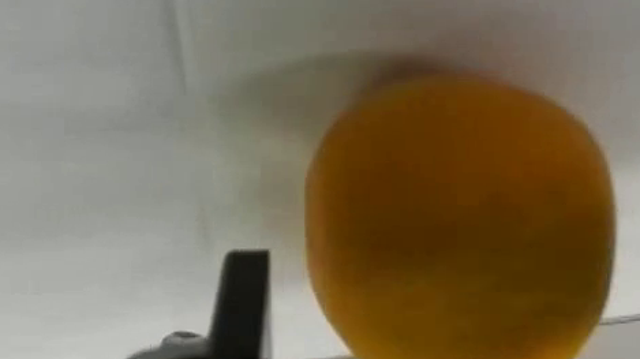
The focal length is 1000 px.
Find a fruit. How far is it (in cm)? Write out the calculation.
Location: (461, 239)
Endpoints: (310, 165), (603, 312)
Apparent size = sqrt((603 - 310)**2 + (312 - 165)**2) = 328 px
Physical size ~ 6.1 cm
Depth = focal length * physical size / apparent size = 1000 * 6.1 / 328 = 18.6 cm
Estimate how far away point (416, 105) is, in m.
0.188
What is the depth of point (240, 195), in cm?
23.5
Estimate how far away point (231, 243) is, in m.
0.246
